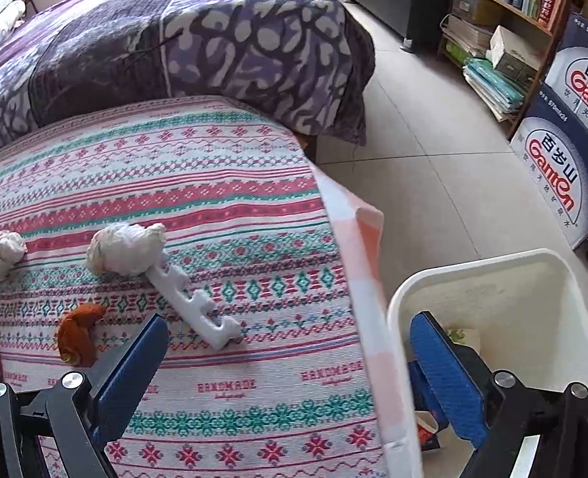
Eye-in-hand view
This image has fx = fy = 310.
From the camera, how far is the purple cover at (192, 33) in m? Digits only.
0.342
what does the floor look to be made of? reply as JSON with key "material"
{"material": "tile"}
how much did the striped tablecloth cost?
Can't tell from the photo.
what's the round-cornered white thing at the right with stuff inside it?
It's a white bin with some trash in it.
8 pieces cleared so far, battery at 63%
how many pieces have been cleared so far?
8 pieces
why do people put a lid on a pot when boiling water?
The lid keeps heat in, so the water boils faster.
